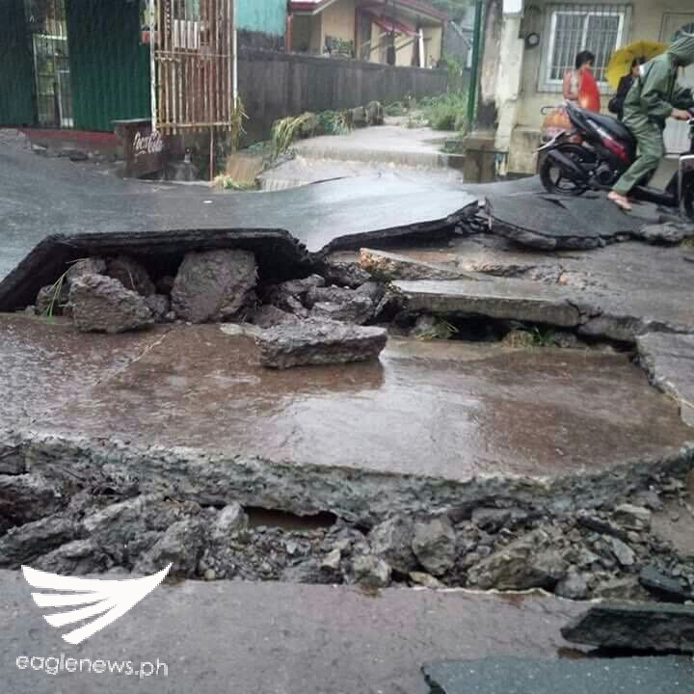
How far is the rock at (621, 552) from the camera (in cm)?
234.8
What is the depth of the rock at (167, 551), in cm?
220.7
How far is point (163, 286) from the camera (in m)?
4.436
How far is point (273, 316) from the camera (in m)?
4.301
